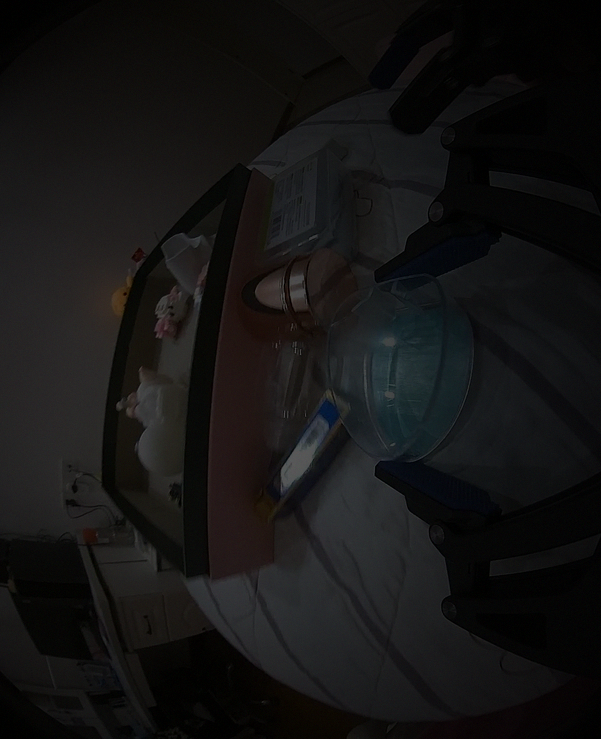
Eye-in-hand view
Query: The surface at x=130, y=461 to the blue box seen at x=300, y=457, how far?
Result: approximately 0.262 m
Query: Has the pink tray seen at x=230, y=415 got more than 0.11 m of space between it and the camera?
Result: yes
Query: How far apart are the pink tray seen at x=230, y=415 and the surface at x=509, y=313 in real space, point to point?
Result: approximately 0.141 m
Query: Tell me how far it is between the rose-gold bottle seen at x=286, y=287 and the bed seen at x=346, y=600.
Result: approximately 0.160 m
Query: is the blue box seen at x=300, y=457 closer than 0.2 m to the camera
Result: yes
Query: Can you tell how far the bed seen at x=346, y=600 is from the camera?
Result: approximately 0.110 m
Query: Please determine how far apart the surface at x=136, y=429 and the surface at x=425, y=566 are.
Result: approximately 0.324 m
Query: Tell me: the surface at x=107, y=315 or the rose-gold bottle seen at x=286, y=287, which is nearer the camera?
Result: the rose-gold bottle seen at x=286, y=287
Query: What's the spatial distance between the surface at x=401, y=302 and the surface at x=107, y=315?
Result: approximately 1.391 m
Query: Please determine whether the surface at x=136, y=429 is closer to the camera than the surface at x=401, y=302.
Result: no
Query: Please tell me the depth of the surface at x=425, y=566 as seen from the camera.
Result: approximately 0.093 m
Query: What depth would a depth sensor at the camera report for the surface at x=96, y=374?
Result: approximately 1.052 m
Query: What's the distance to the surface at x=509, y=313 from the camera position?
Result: approximately 0.093 m
